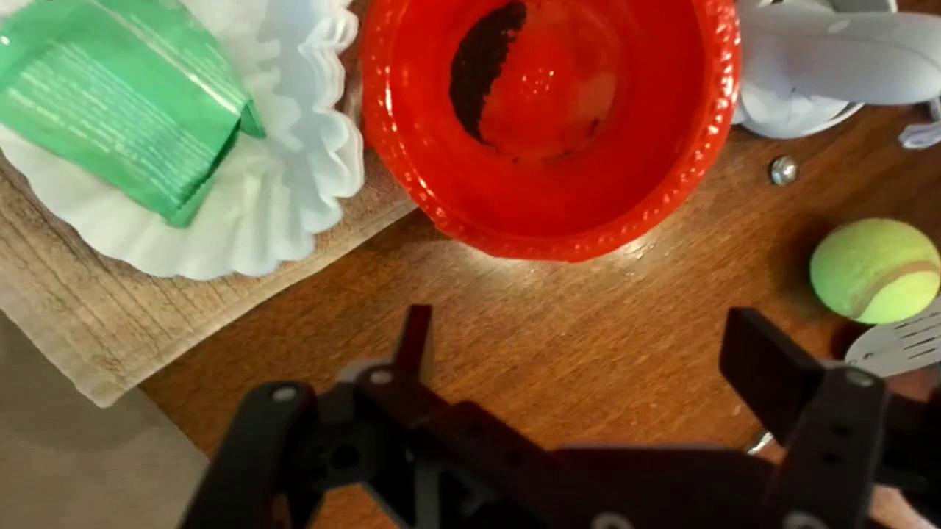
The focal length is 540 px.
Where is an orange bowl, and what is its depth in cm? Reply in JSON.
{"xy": [550, 103], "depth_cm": 26.2}
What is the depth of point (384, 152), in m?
0.226
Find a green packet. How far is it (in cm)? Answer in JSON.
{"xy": [126, 98], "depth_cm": 21.3}
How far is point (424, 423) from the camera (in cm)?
9.2
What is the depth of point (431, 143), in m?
0.242
